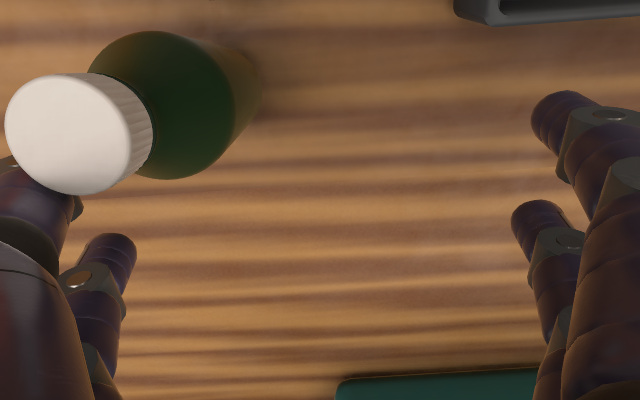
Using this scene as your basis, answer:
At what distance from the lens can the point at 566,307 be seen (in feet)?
0.354

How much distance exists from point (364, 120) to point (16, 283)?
0.263m

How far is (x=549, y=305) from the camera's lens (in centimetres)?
11.6

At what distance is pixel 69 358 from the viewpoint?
5.7 cm

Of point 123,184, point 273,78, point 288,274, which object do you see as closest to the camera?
point 273,78

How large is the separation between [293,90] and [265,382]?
338 mm

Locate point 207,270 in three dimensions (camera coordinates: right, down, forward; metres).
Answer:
(-0.106, 0.067, 0.372)

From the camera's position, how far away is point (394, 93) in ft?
0.961

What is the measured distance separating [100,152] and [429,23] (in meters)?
0.241

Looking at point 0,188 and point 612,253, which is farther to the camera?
point 0,188

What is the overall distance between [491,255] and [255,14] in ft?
0.952

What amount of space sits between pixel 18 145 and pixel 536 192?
0.354 metres

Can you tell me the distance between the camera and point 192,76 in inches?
5.59

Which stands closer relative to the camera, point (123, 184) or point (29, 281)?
point (29, 281)

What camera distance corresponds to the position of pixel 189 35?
0.887ft

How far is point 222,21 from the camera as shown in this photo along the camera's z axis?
0.874 feet

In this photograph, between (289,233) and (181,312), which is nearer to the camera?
(289,233)

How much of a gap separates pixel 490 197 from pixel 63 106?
322 millimetres

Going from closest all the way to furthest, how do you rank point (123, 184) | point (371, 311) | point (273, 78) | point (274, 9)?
point (274, 9) → point (273, 78) → point (123, 184) → point (371, 311)

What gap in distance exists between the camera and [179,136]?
0.448ft

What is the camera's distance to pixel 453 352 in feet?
1.432

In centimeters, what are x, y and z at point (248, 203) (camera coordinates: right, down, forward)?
(-6.1, 0.3, 33.7)

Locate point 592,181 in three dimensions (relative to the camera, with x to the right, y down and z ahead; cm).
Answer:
(6.4, -0.4, 9.2)
